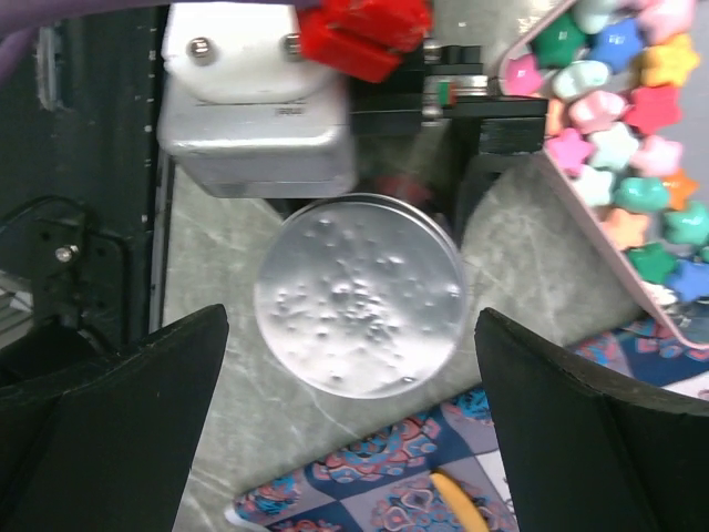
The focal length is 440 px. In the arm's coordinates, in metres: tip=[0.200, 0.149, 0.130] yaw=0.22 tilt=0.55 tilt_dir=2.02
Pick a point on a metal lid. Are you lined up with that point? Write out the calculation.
Metal lid: at (360, 298)
Going straight down, the gripper lands at: (357, 294)
Gap right in the picture: about 0.001 m
Gap up in the picture: about -0.002 m
Picture right, in the arm's axes = (cos(yaw), sin(yaw)) = (cos(0.22), sin(0.22)) = (0.976, 0.218)
Picture up, in the arm's axes = (-sin(yaw), cos(yaw)) = (-0.218, 0.976)
Move = gap right * picture right + gap up * picture up = 0.001 * (0.976, 0.218) + (-0.002) * (-0.218, 0.976) = (0.001, -0.002) m
Goal = tip + move = (0.200, 0.149) + (0.001, -0.002) = (0.201, 0.147) m
Length of the move = sqrt(0.001^2 + (-0.002)^2) = 0.002 m
Lined up (within 0.02 m)? 0.002 < 0.02, so yes
